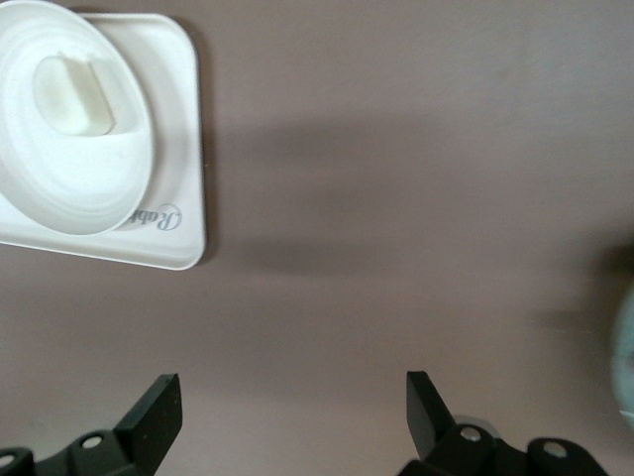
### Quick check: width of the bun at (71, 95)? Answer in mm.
52mm

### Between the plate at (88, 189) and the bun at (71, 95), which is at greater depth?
The farther one is the plate.

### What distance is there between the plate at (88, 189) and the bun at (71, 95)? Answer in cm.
~9.7cm

